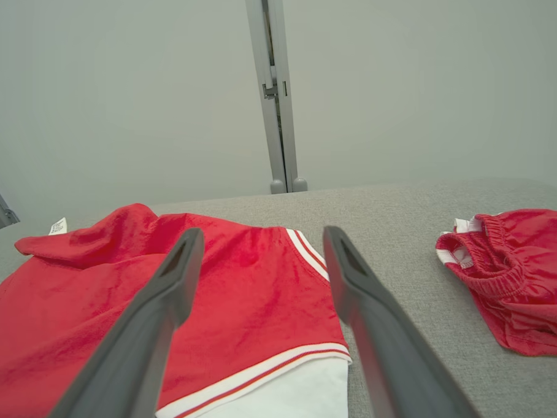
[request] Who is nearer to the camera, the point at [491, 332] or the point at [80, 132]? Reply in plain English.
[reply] The point at [491, 332], I think.
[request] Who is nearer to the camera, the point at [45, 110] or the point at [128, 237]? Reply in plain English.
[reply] The point at [128, 237], I think.
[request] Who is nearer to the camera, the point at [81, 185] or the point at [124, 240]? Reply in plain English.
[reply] The point at [124, 240], I think.
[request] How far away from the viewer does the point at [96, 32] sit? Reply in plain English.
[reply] Maybe 711 mm.
